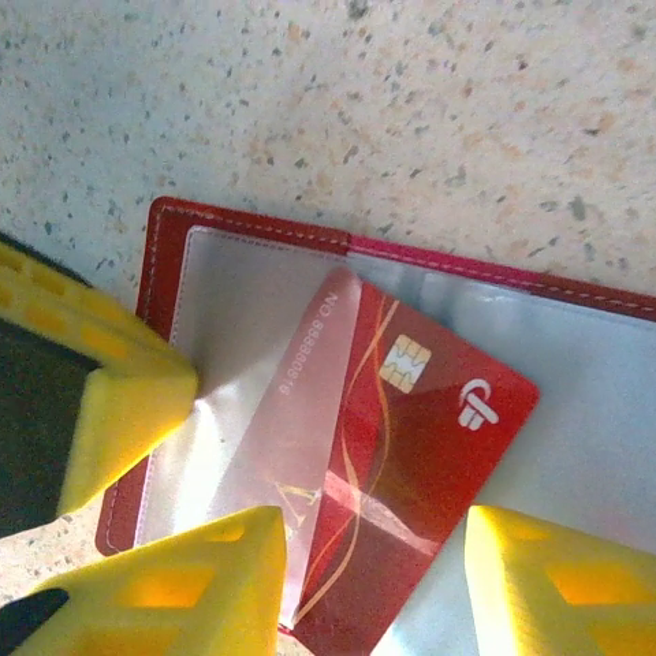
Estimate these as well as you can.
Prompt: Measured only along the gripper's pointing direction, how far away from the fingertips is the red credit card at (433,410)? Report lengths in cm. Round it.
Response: ~3 centimetres

